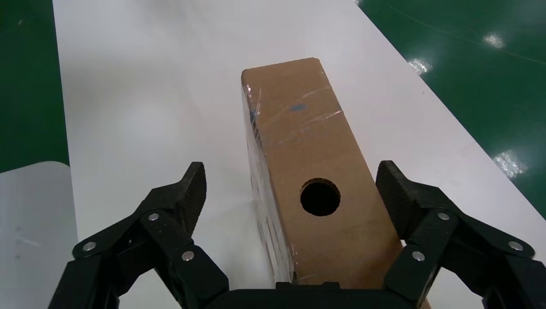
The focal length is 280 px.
Say how far the point at (456, 191) is from the box at (310, 155).

34.9 cm

depth from camera for the box at (310, 155)

14.2 cm

Give the range difference of the point at (242, 199) relative to the point at (315, 136).

23.0 cm

